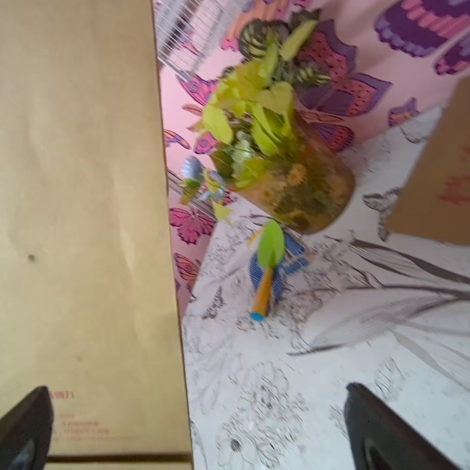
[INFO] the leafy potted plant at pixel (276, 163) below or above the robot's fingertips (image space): above
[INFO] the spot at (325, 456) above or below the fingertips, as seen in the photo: below
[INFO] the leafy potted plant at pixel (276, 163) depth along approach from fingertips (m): 0.41
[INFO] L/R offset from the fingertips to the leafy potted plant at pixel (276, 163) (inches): right 5
